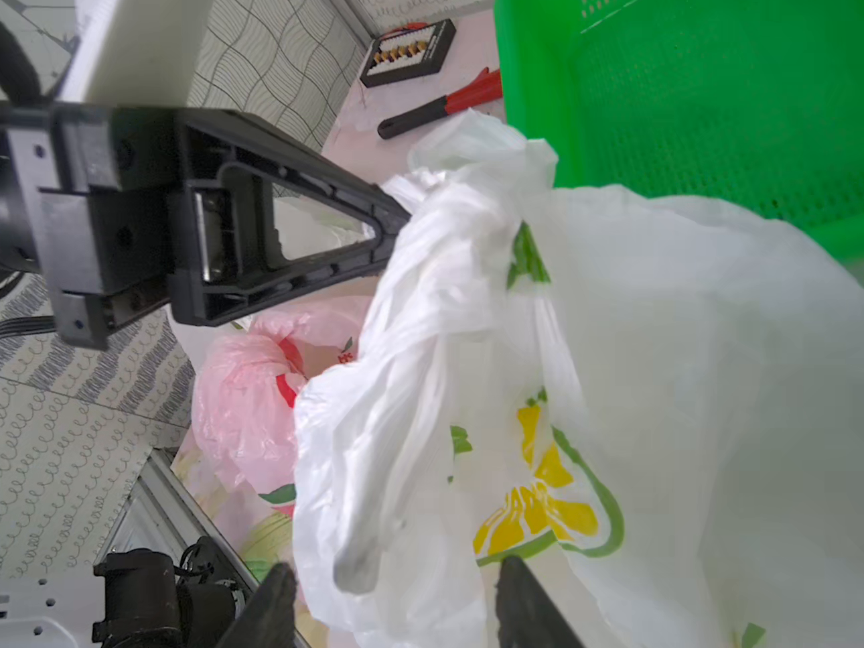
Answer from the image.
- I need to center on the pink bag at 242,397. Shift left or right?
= left
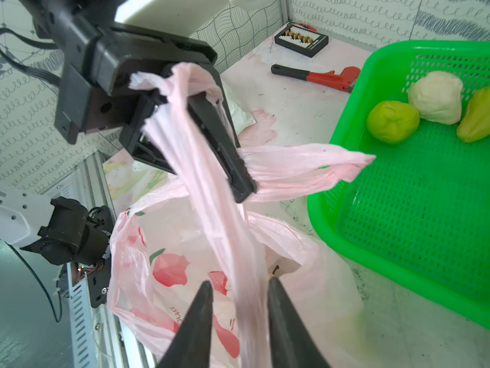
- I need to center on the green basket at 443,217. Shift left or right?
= right
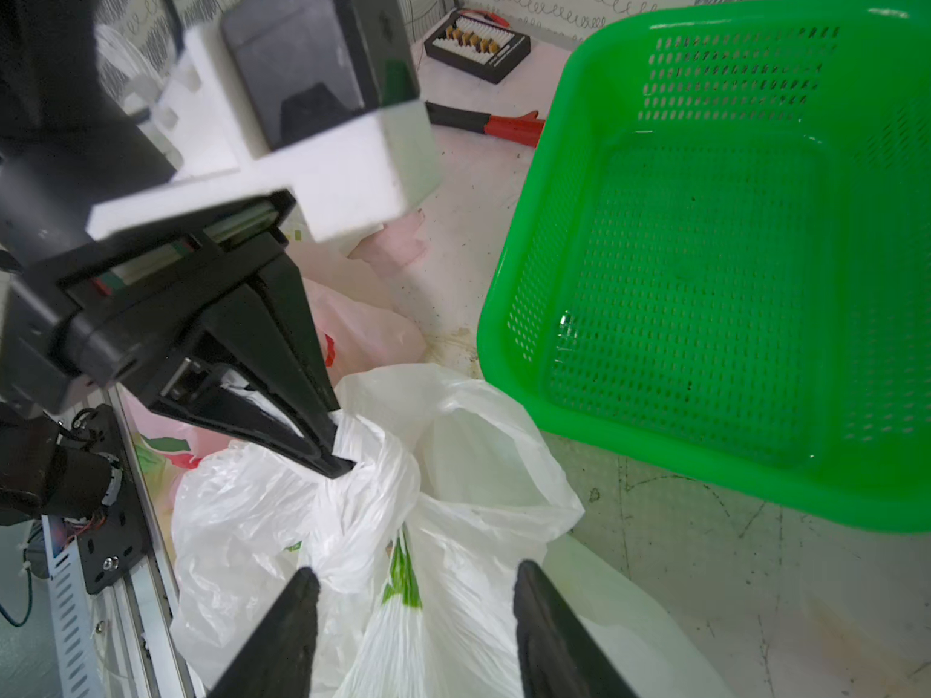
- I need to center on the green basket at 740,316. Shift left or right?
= right
